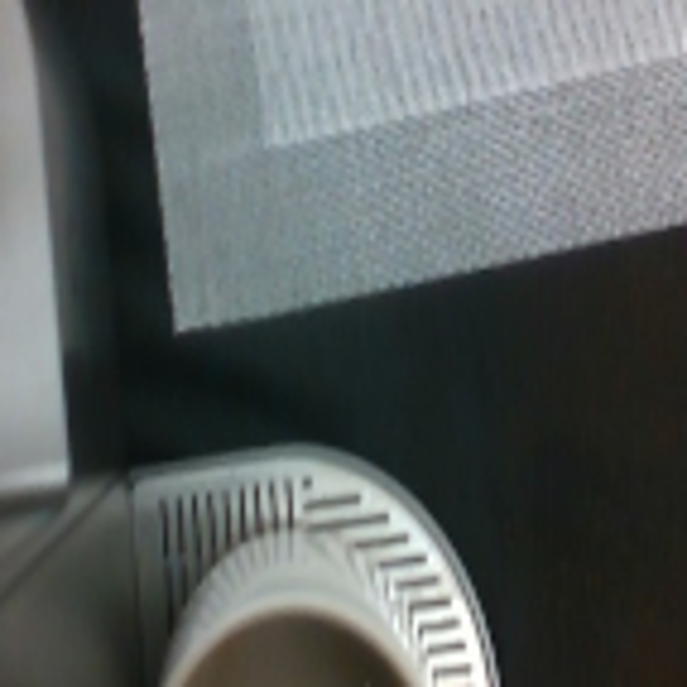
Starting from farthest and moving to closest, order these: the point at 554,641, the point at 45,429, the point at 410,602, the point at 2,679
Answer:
1. the point at 554,641
2. the point at 410,602
3. the point at 45,429
4. the point at 2,679

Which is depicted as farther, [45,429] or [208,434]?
[208,434]

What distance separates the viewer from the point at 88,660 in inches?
12.38

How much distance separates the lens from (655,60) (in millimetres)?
453

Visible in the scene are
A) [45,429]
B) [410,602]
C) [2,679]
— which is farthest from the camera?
[410,602]

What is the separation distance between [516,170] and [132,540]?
0.171m

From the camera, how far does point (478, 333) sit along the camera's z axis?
1.474ft

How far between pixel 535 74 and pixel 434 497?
11.3cm

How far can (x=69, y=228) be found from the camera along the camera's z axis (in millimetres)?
342

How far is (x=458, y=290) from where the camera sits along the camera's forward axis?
44.9 centimetres

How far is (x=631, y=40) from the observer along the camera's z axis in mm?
453

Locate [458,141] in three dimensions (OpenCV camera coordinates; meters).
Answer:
(0.043, -0.051, 0.449)

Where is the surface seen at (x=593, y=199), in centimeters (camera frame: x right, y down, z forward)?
(9.4, -3.6, 45.2)

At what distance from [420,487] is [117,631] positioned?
13.0 centimetres

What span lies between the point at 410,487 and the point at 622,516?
0.081 metres

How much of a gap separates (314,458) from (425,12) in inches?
4.75

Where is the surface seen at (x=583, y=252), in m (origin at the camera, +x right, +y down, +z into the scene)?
(0.091, -0.023, 0.452)

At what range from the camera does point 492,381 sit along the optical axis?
1.476ft

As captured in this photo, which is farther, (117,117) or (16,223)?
(117,117)

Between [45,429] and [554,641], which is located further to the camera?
[554,641]

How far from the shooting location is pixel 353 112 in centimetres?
44.7

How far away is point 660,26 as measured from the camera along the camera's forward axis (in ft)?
1.486

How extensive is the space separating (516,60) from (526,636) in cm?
14.6
